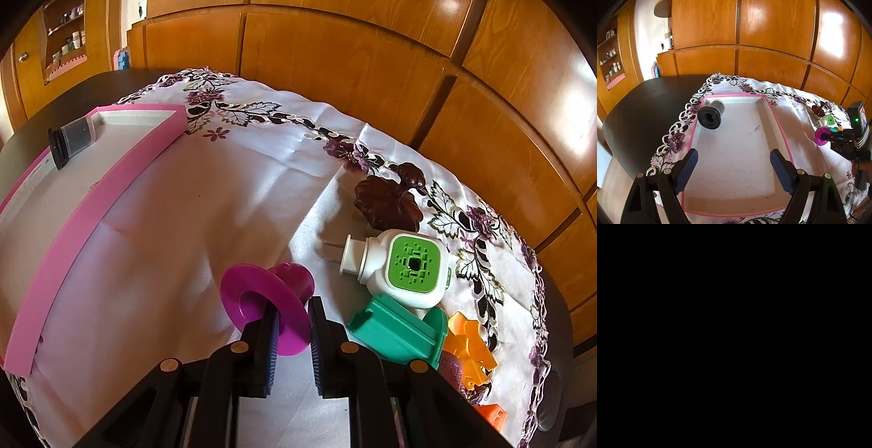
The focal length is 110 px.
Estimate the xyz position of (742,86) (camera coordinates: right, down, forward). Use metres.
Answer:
(0.038, -0.140, 0.416)

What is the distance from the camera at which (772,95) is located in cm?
37.7

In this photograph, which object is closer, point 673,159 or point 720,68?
point 673,159

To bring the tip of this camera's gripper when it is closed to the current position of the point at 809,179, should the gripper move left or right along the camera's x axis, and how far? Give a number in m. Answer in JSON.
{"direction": "right", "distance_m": 0.059}

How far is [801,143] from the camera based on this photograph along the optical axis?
227 mm

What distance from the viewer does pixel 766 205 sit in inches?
5.13

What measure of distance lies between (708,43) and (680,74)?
279 millimetres

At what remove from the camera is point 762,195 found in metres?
0.146

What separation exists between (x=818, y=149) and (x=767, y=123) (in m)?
0.173

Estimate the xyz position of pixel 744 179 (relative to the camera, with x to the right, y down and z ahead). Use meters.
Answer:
(0.020, 0.107, 0.169)

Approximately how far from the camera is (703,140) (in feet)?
0.750

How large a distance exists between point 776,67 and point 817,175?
1.609 ft

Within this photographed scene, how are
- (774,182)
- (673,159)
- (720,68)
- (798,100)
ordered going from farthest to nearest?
(720,68)
(798,100)
(673,159)
(774,182)

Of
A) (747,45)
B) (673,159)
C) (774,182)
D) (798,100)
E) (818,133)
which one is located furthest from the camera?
(747,45)

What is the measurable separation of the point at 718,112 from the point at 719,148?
0.080 meters

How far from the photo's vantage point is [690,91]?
395 millimetres

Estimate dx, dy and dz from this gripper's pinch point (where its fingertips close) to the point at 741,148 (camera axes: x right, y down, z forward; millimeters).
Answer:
(16, 23, 86)

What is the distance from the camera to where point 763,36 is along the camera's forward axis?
362 mm

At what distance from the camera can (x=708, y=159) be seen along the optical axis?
0.196 meters

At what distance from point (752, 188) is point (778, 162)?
10.5cm

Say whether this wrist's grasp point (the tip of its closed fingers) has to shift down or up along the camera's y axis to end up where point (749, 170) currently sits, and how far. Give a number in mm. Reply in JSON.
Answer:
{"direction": "down", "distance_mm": 59}

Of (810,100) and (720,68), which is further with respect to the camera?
(720,68)

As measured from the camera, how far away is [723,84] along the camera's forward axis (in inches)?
16.65

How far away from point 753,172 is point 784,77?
0.500 metres

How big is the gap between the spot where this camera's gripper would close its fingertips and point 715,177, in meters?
0.087

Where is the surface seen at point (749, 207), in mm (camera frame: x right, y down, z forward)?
(25, 145, 130)

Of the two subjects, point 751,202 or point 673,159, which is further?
point 673,159
